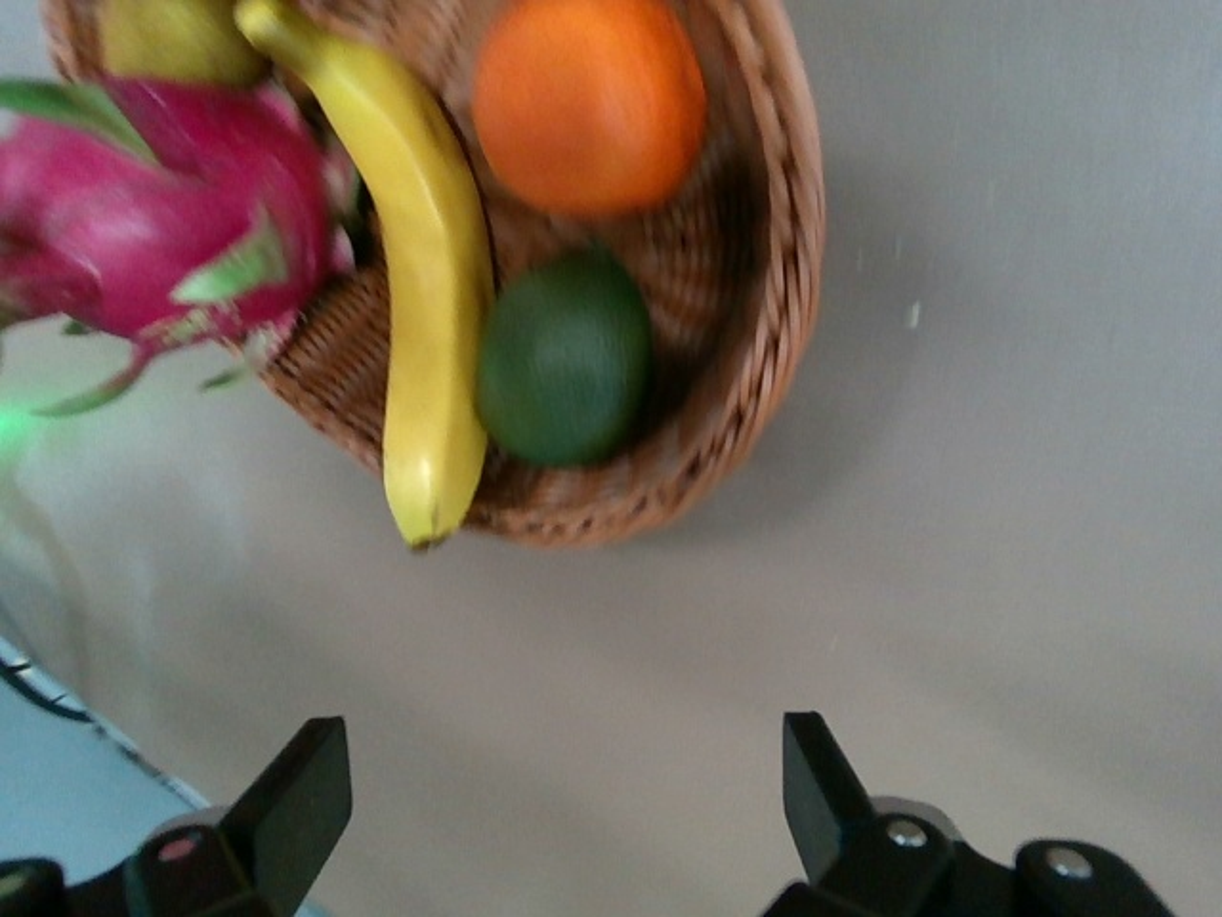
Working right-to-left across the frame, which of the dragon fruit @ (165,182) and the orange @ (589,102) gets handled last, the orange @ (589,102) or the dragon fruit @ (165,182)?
The dragon fruit.

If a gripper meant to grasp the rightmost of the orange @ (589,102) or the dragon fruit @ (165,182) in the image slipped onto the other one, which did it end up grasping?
The dragon fruit.

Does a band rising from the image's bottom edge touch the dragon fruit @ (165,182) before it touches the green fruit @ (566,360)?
No.

